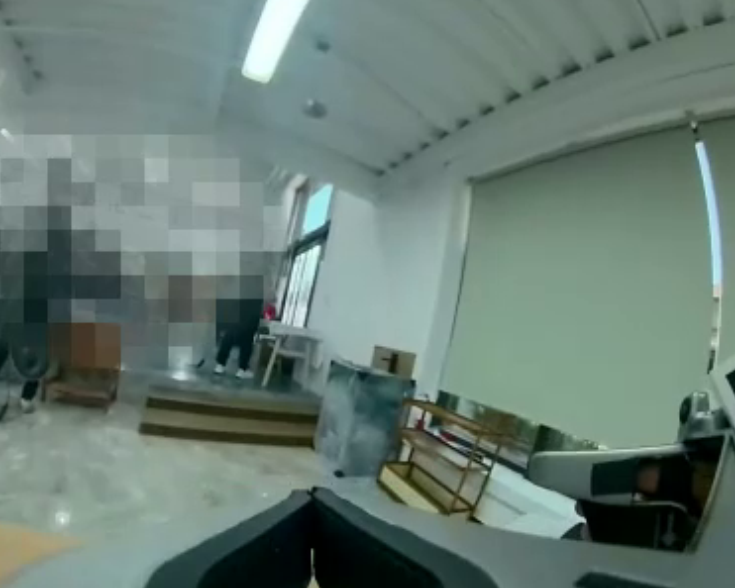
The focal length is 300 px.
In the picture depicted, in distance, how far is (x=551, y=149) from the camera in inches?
75.94

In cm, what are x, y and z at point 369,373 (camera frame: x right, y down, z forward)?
(2.3, 54.0, 201.8)

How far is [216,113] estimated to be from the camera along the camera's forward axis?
7.719 ft

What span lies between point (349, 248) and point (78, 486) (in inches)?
138.19

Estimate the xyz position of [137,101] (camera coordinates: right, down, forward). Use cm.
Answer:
(-198.1, -189.5, 208.3)

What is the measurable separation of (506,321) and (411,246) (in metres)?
1.11

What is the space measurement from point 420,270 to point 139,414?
8.808ft

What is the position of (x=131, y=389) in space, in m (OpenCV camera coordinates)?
(-2.088, 0.808, 2.056)

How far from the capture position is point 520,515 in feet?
4.32

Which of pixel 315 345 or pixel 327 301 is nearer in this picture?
pixel 315 345

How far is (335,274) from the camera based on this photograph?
3.96 metres

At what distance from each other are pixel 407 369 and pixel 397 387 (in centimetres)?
28.7

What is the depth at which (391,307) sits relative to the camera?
2.83 meters

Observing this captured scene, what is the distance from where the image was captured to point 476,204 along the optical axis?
2.55 m

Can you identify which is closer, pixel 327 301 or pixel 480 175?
pixel 480 175

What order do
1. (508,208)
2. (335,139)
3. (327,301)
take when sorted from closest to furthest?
(508,208) → (335,139) → (327,301)

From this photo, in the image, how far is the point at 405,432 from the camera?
195.1cm

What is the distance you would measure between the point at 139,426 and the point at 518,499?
2.47m

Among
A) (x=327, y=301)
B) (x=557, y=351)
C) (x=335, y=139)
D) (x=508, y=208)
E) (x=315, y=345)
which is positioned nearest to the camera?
(x=557, y=351)

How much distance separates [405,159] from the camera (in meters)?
3.06

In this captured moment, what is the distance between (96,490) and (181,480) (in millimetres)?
478

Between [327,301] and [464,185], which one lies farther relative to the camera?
[327,301]

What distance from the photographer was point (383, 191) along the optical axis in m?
3.37
